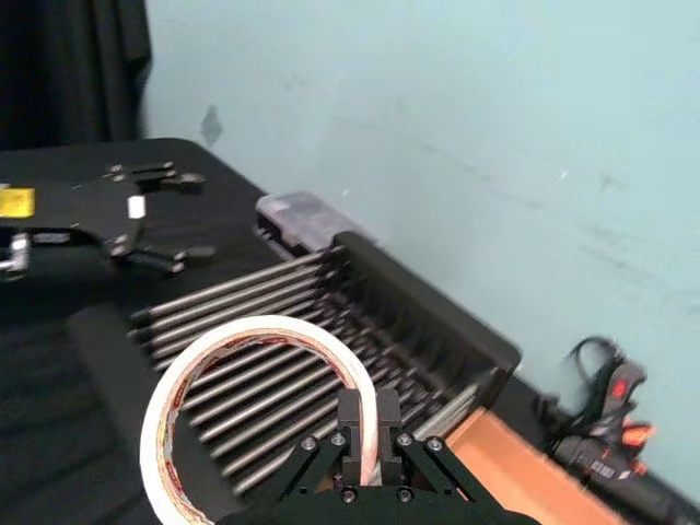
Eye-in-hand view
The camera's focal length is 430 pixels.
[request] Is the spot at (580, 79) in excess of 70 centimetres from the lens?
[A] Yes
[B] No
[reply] B
